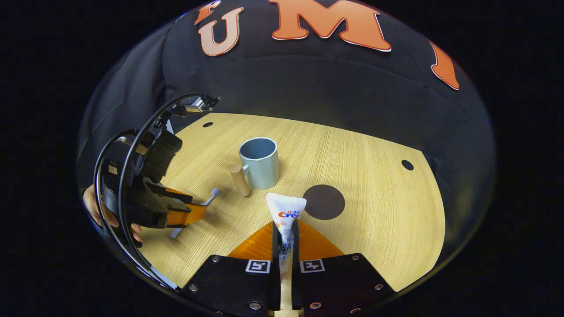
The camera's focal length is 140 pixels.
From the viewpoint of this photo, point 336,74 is 12.7 in away.
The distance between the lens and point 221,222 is 7.4 in.
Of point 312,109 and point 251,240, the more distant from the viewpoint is point 312,109.
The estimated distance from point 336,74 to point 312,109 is 6.3 in.
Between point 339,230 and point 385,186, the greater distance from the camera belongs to point 385,186.
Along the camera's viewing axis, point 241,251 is 3.1 in out.
